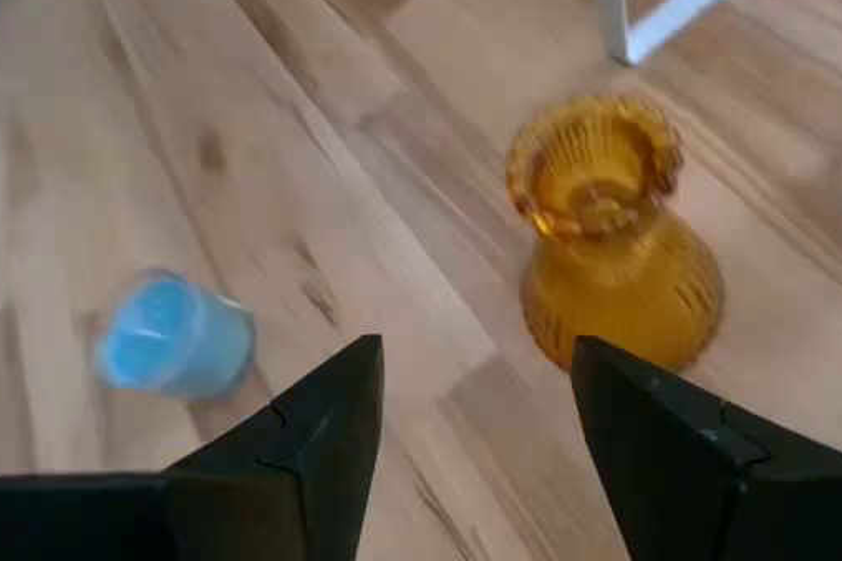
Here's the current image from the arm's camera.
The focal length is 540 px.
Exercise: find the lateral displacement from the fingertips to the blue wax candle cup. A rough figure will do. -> Left by 12cm
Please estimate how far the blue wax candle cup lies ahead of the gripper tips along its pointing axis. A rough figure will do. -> 10cm
